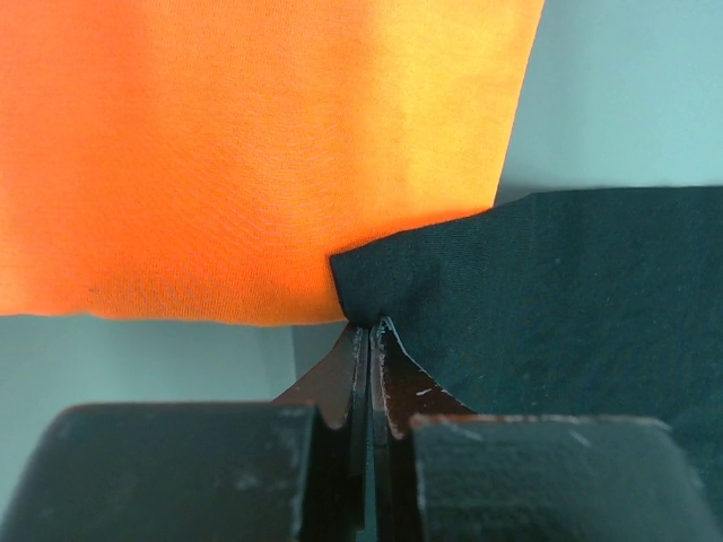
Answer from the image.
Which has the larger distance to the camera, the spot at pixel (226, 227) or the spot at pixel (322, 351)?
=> The spot at pixel (322, 351)
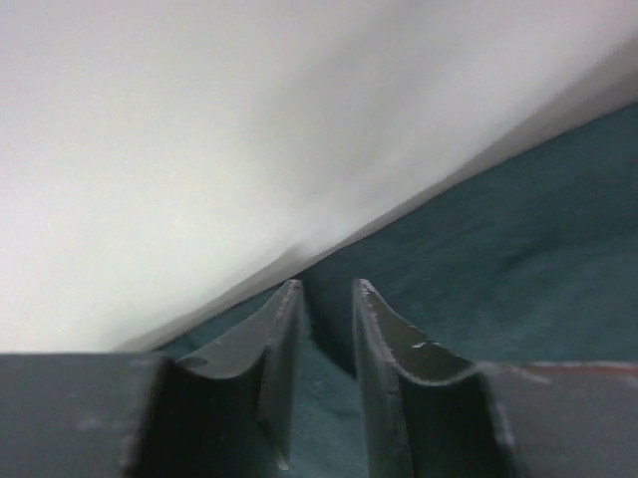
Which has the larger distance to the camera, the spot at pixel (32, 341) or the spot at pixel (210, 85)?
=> The spot at pixel (32, 341)
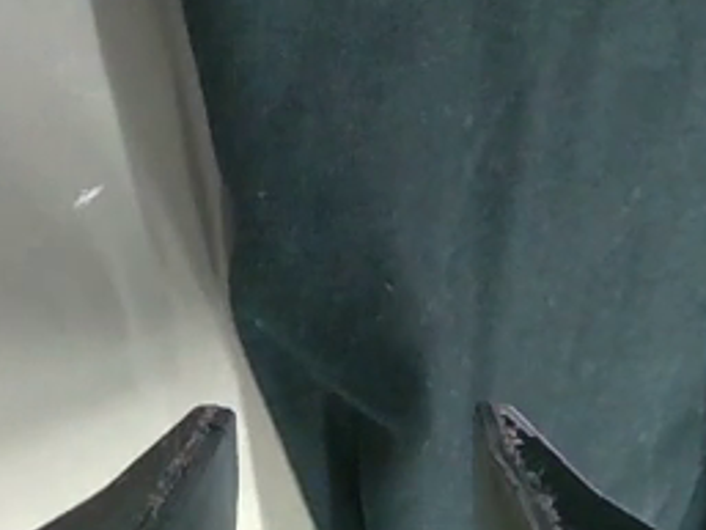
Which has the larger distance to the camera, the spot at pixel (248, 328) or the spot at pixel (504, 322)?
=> The spot at pixel (504, 322)
